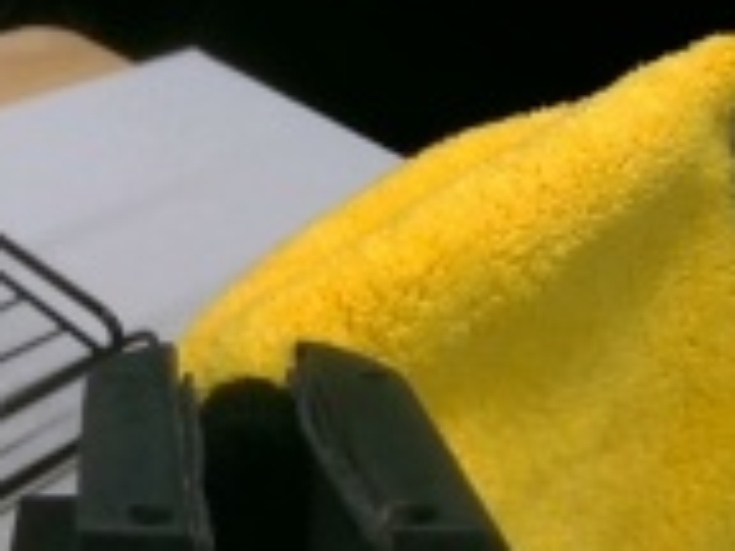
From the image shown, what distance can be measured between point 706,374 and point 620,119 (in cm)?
4.4

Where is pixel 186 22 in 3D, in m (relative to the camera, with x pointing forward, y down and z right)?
(1.438, -0.324, -0.235)

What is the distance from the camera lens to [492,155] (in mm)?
153

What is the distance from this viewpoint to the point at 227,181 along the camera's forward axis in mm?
481

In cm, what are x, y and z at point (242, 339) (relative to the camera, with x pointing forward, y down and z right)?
(10.8, 0.6, -1.2)

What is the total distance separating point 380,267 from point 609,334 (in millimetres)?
57

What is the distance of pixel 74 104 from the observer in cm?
50.7

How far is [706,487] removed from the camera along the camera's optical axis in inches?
7.29

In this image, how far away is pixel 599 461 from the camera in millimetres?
171

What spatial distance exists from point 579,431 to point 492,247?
1.73 inches

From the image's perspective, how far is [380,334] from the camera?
0.119 meters

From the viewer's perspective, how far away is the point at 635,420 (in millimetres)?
176

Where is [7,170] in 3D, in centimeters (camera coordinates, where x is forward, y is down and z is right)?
(44.3, -4.4, -14.7)

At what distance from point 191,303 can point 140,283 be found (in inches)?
0.82

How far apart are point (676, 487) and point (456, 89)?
106.9cm

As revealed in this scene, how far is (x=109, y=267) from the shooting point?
1.327 feet

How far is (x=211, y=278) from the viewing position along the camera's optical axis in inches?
16.36
